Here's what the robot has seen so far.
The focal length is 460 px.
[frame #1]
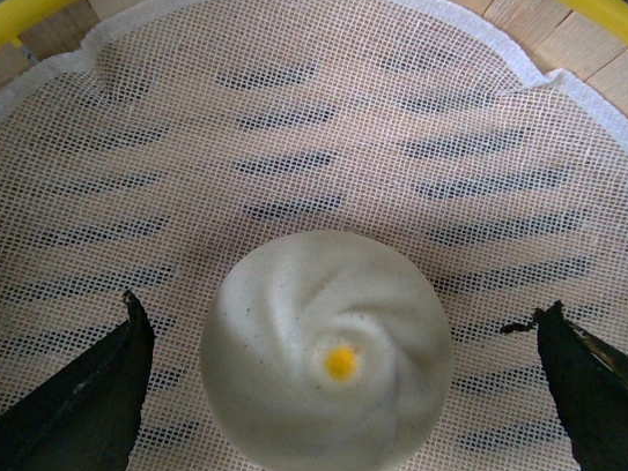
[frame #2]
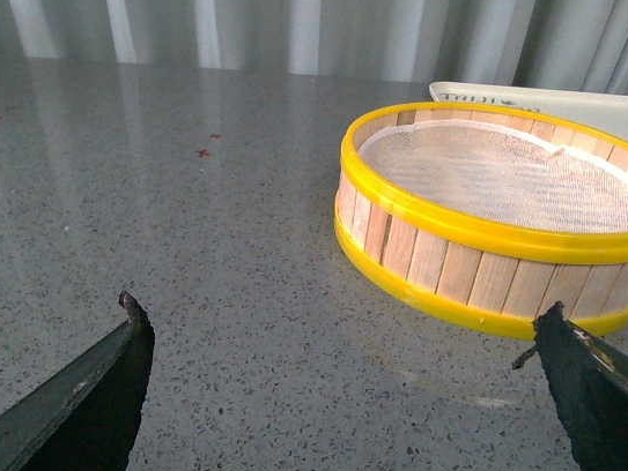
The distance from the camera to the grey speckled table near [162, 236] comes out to 13 inches.
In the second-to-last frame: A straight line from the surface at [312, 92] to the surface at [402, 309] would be 3 inches long.
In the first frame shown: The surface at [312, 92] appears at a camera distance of 5 inches.
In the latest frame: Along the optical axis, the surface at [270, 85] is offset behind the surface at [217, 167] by 10 inches.
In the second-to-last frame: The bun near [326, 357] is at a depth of 3 inches.
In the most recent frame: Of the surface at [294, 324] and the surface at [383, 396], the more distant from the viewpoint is the surface at [294, 324].
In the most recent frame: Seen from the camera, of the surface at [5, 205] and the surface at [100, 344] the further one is the surface at [5, 205].
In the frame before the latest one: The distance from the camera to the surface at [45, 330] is 4 inches.
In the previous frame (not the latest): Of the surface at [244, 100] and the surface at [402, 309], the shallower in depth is the surface at [402, 309].
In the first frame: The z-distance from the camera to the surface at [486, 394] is 5 inches.
